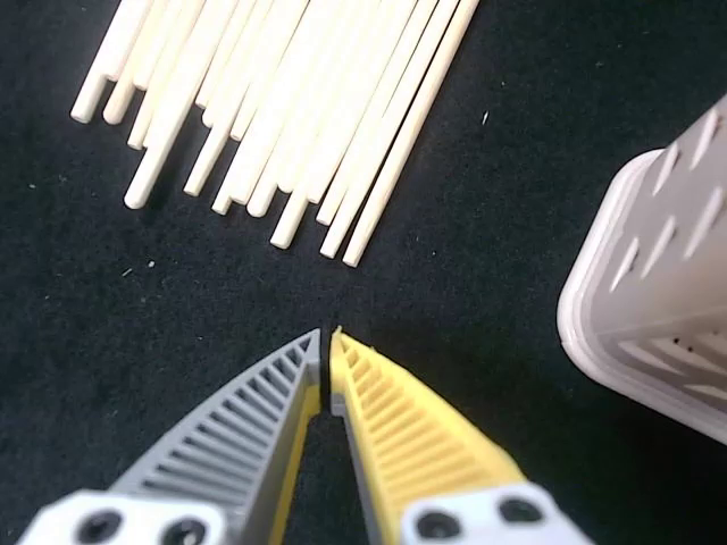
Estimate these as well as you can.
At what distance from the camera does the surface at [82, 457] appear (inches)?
5.9 inches

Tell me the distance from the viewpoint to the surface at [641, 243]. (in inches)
4.8 inches

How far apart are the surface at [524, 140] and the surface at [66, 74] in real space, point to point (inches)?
6.0 inches

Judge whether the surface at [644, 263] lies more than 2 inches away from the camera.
Yep

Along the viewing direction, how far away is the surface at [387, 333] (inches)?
5.9 inches

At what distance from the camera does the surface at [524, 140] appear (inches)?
6.3 inches

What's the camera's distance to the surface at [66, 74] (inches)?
6.9 inches

